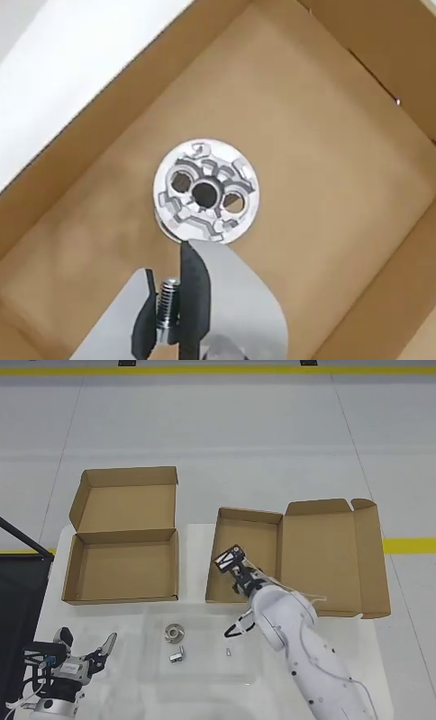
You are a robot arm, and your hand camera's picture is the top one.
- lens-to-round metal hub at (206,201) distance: 21.0 cm.
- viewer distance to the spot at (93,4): 28.7 cm.
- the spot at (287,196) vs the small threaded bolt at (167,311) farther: The spot at (287,196).
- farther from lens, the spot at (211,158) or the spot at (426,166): The spot at (426,166).
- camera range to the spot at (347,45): 31.7 cm.
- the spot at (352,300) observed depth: 28.1 cm.
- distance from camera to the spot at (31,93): 26.1 cm.
